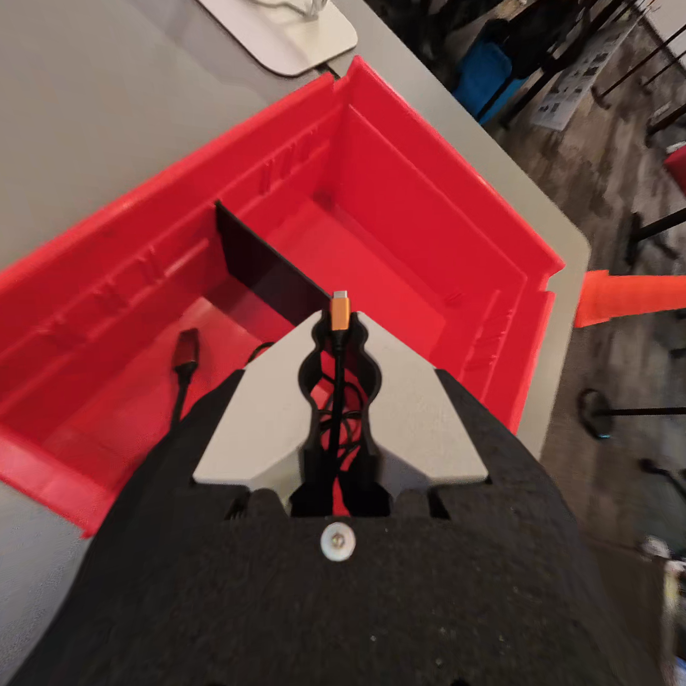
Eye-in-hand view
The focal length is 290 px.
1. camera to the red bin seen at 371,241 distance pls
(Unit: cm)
28.4
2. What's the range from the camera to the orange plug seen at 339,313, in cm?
13.2
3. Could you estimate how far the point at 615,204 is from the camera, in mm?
2142
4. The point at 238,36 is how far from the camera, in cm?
28.5
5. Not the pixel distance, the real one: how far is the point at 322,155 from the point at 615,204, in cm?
293.2
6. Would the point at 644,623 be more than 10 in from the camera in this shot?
yes
